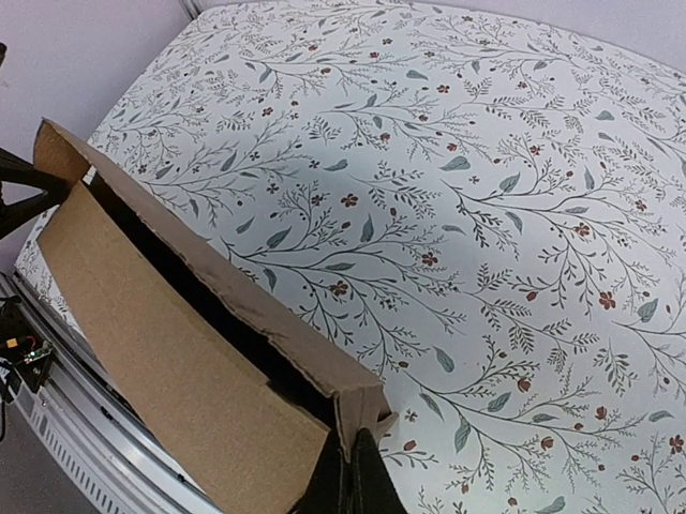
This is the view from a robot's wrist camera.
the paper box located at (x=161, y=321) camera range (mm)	156
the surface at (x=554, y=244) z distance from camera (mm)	313
